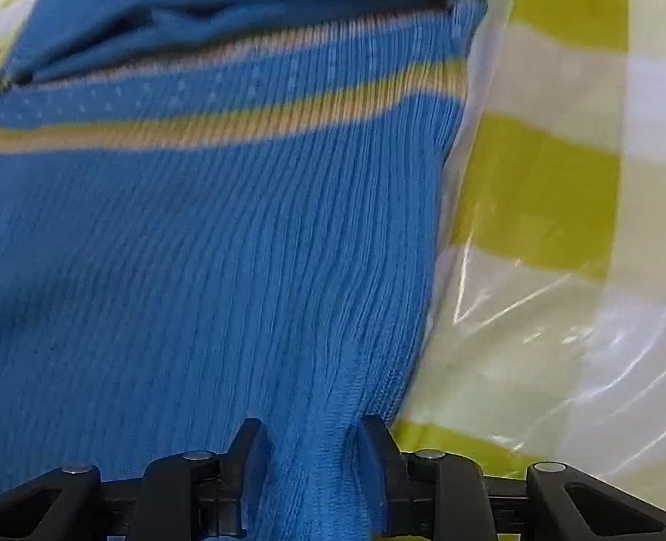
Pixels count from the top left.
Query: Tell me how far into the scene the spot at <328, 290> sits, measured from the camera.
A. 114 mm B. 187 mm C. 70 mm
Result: B.
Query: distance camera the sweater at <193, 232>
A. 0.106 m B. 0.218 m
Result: B.
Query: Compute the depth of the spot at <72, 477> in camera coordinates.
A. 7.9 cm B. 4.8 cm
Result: A.
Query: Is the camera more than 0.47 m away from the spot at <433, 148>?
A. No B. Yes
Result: A.
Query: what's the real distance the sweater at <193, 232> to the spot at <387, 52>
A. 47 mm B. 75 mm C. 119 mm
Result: C.
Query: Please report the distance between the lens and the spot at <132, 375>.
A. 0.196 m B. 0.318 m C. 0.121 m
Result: A.
